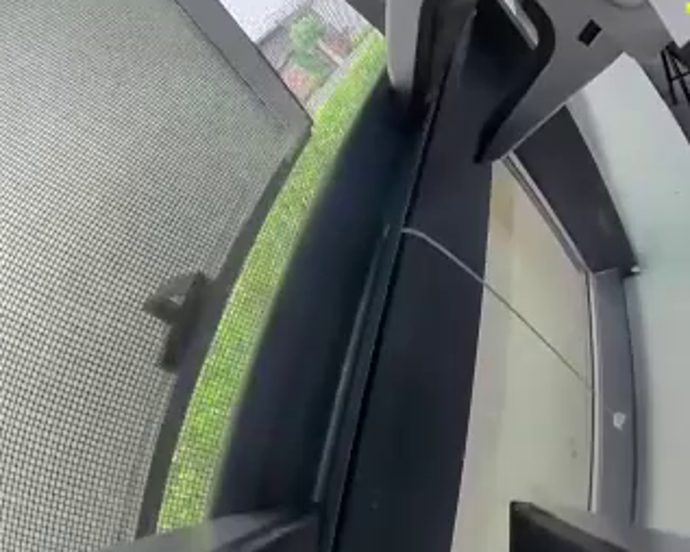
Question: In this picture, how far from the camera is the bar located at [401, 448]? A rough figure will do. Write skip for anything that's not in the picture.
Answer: 10 centimeters.

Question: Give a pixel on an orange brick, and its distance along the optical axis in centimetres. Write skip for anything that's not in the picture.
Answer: skip

